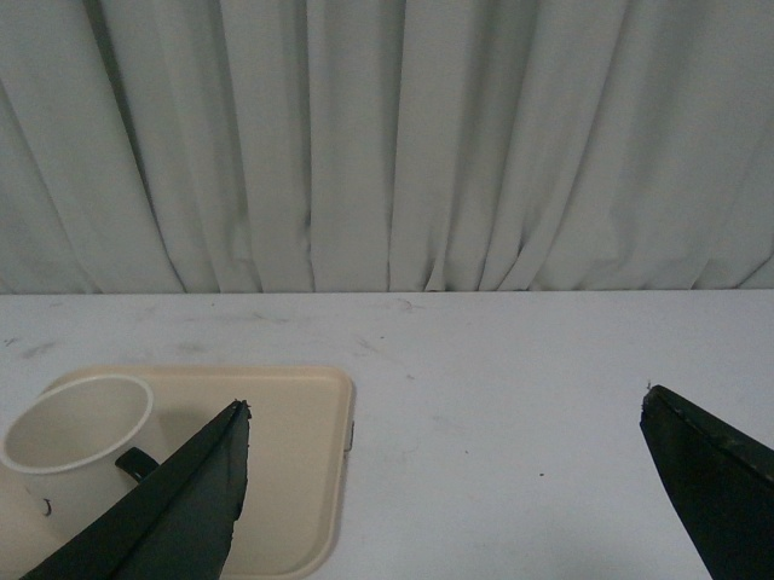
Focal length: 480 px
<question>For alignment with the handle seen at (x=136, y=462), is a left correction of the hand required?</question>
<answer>Yes</answer>
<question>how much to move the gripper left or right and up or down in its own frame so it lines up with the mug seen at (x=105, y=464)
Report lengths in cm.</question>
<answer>Left 18.1 cm; down 16.7 cm</answer>
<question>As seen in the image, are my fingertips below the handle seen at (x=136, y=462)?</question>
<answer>No</answer>
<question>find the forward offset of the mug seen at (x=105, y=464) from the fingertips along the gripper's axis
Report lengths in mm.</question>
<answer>About 125 mm</answer>
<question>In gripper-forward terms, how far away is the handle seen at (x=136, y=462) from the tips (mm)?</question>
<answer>About 129 mm</answer>
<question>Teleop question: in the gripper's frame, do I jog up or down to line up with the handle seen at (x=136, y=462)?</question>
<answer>Down</answer>
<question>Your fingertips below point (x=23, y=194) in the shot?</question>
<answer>Yes</answer>
